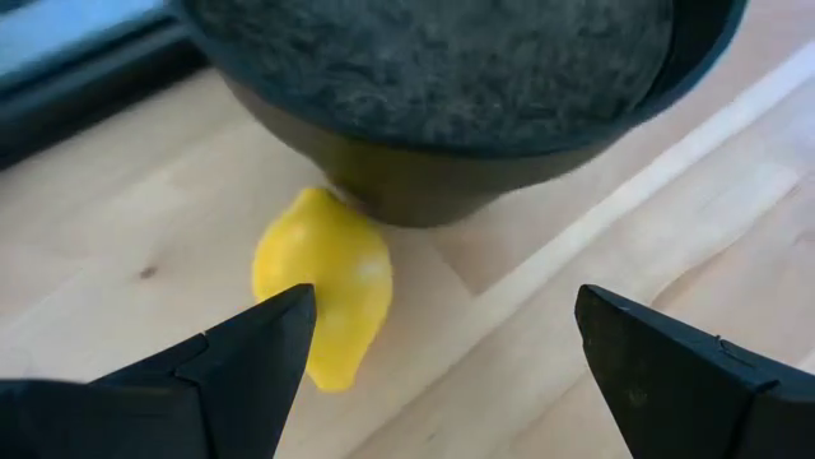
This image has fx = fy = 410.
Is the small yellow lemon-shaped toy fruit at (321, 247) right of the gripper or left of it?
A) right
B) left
B)

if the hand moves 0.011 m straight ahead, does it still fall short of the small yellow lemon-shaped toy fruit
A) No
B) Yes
B)

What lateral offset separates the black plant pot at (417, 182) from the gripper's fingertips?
0.009 m to the left

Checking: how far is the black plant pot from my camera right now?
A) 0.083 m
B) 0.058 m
A)

